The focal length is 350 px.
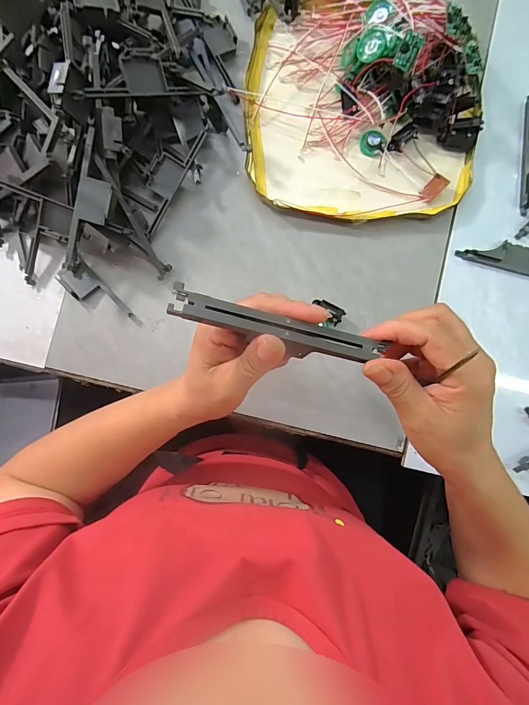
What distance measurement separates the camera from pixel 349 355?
0.718ft

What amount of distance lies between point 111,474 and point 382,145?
0.444 m

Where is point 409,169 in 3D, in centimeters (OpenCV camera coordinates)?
(16.2, -20.3, 40.1)

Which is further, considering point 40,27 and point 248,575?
point 40,27

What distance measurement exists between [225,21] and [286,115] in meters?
0.122

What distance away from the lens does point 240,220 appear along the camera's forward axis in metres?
0.400

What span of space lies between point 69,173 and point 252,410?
0.293 m

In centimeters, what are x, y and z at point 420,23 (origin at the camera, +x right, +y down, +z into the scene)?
(15.7, -32.9, 36.9)

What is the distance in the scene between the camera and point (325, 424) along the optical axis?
36.5 centimetres

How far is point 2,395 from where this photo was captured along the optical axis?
2.751 ft

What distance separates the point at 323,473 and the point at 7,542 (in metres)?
0.323

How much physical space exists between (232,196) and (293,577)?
0.375 meters

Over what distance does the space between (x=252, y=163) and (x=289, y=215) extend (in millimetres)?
72

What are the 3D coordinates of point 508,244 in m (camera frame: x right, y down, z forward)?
(0.268, -0.118, 0.391)

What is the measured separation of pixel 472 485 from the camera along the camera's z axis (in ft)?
0.765

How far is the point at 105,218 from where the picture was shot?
1.140ft

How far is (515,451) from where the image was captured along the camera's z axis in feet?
1.233

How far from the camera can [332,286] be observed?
0.389m

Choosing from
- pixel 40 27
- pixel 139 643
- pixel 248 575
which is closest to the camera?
pixel 139 643

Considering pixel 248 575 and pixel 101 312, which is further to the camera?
pixel 101 312

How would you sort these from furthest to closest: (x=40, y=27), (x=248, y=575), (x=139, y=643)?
(x=40, y=27) → (x=248, y=575) → (x=139, y=643)

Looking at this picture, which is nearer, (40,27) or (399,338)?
(399,338)

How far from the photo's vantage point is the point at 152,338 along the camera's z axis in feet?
1.260
